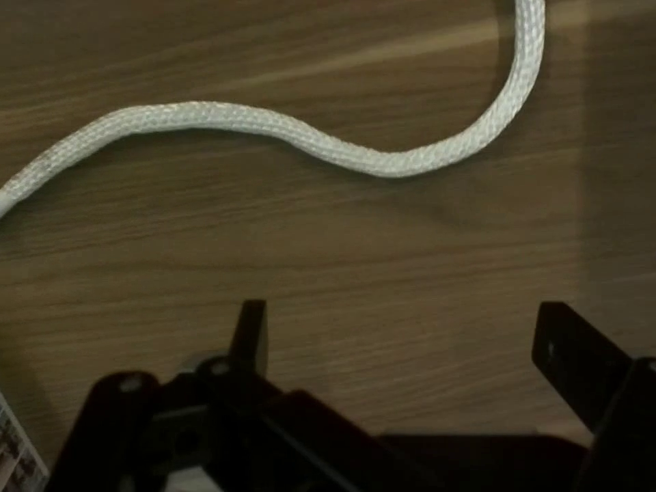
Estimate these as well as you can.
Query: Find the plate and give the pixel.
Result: Not visible.
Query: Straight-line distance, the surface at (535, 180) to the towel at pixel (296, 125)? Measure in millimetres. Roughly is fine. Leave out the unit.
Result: Not in view.
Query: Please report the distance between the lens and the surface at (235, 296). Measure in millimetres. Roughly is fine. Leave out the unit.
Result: 314
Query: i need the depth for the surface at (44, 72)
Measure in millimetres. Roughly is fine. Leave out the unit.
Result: 262
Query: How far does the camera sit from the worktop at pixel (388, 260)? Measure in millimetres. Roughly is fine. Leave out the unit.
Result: 309
